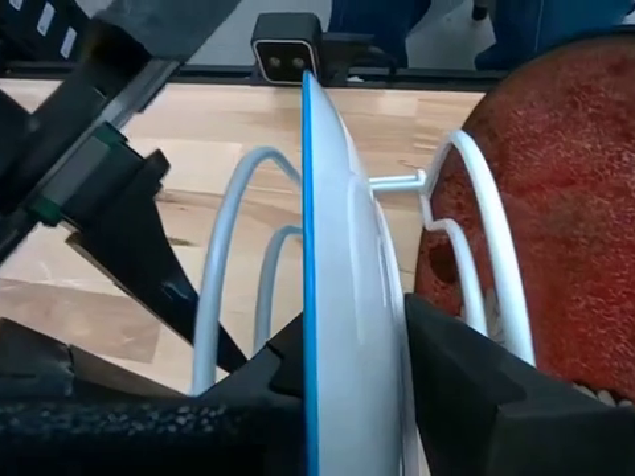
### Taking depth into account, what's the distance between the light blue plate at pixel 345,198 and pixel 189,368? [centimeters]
25.4 cm.

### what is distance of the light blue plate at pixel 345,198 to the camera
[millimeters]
86 mm.

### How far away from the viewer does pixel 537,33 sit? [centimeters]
59.4 cm.

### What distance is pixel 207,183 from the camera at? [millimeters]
339 mm.

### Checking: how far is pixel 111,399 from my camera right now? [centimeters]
11.1 cm.

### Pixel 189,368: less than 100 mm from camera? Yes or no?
No.

